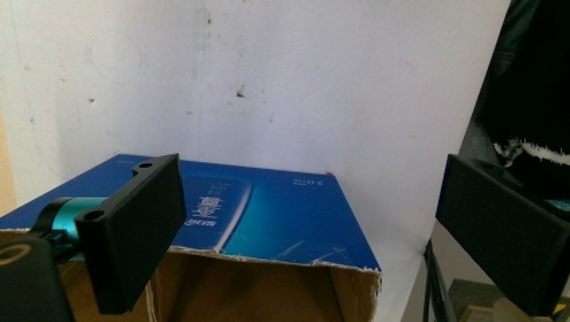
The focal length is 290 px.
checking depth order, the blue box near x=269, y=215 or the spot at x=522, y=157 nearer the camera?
The blue box near x=269, y=215
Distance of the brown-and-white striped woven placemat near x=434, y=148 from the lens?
No brown-and-white striped woven placemat in this image
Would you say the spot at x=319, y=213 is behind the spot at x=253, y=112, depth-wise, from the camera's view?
No
